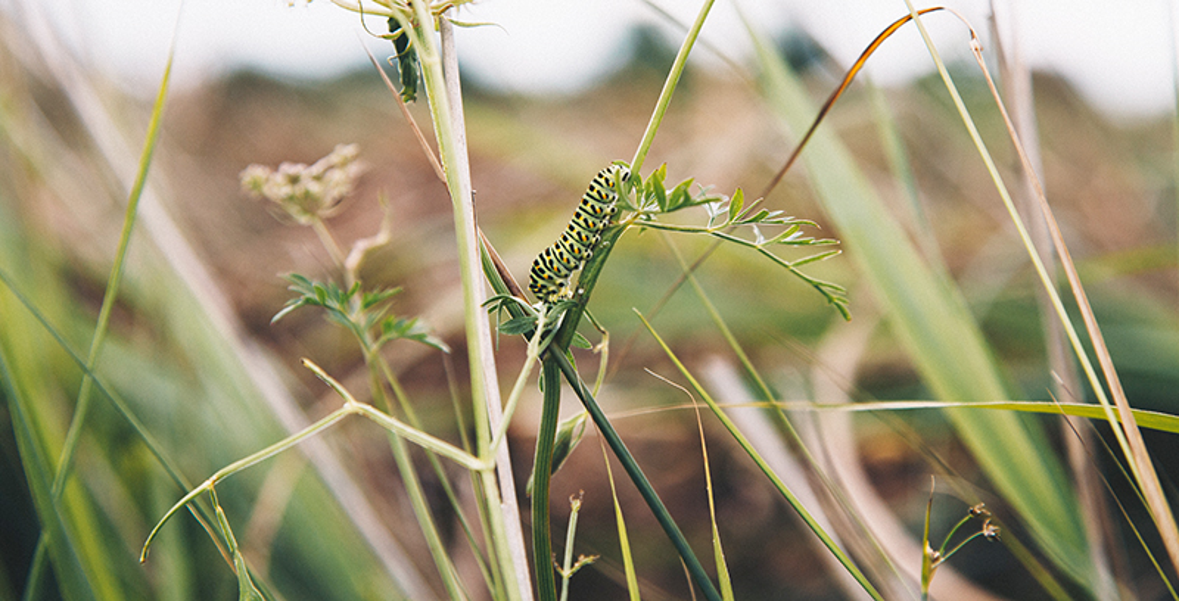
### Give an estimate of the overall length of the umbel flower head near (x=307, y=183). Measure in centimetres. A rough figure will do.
4 cm.

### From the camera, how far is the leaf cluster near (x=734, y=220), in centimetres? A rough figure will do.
15 cm.

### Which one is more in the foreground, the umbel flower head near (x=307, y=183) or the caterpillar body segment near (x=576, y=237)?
The caterpillar body segment.

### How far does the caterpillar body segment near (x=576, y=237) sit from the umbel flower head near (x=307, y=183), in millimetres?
127 mm.

